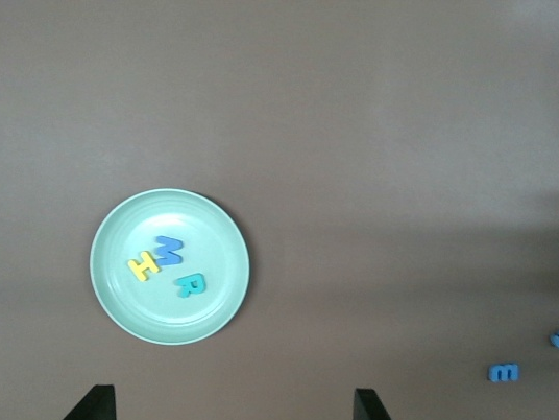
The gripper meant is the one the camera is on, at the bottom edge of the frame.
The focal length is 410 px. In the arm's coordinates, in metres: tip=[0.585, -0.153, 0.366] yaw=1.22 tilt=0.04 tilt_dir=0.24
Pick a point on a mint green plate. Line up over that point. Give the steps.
Mint green plate: pixel (159, 310)
Going straight down, the gripper lands at: (246, 271)
Gap right in the picture ≈ -0.118 m
Gap up in the picture ≈ -0.053 m
Picture right, in the arm's axes = (cos(yaw), sin(yaw)) = (cos(1.22), sin(1.22)) = (0.344, 0.939)
Picture up, in the arm's axes = (-sin(yaw), cos(yaw)) = (-0.939, 0.344)
Move = gap right * picture right + gap up * picture up = -0.118 * (0.344, 0.939) + (-0.053) * (-0.939, 0.344) = (0.009, -0.129) m
Target = tip + move = (0.585, -0.153) + (0.009, -0.129) = (0.594, -0.282) m
Distance to move = sqrt(0.009^2 + (-0.129)^2) = 0.129 m
Lined up before the move (within 0.02 m)? 0.129 >= 0.02, so no
